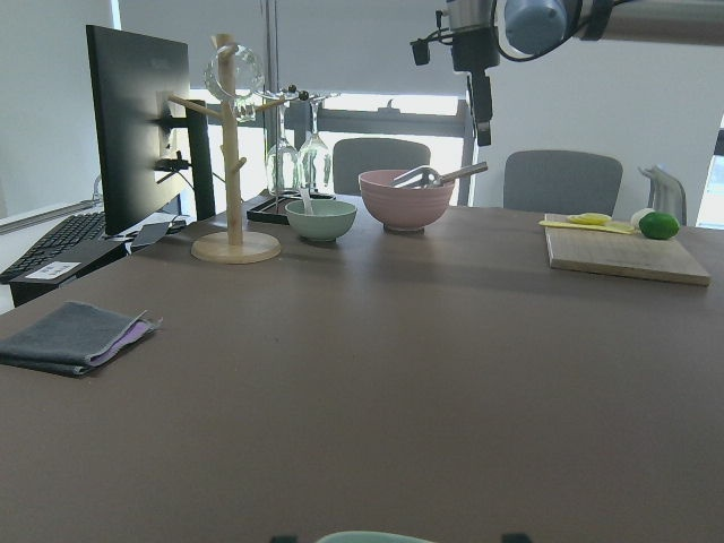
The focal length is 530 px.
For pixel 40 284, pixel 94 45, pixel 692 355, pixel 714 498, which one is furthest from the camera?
pixel 40 284

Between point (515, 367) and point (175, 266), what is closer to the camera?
point (515, 367)

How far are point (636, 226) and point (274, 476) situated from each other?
0.921 m

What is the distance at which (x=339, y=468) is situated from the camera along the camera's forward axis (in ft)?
1.351

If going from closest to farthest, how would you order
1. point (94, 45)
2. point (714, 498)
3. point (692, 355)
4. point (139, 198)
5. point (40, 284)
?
point (714, 498) < point (692, 355) < point (94, 45) < point (40, 284) < point (139, 198)

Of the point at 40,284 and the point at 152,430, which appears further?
the point at 40,284

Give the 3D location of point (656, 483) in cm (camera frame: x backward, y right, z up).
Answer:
(-40.8, 22.9, -16.3)

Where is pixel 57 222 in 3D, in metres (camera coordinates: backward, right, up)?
(-1.389, -0.807, 0.139)

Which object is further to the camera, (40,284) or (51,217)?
(51,217)

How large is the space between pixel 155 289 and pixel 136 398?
0.897ft

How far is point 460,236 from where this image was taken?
1032mm

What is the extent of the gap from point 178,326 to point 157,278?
0.168 metres

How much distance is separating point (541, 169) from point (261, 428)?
6.539 feet

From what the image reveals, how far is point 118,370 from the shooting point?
0.535m

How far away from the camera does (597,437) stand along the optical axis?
459 mm

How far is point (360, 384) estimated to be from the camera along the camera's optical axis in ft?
1.725

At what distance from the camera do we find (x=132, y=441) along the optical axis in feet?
1.422

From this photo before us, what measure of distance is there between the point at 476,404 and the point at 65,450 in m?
0.356

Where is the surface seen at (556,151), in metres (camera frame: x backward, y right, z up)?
(-2.153, 0.791, 0.506)

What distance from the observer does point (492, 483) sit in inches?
15.81

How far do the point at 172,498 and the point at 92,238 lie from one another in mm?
945

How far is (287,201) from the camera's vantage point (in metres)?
1.189

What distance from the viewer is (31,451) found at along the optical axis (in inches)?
16.38
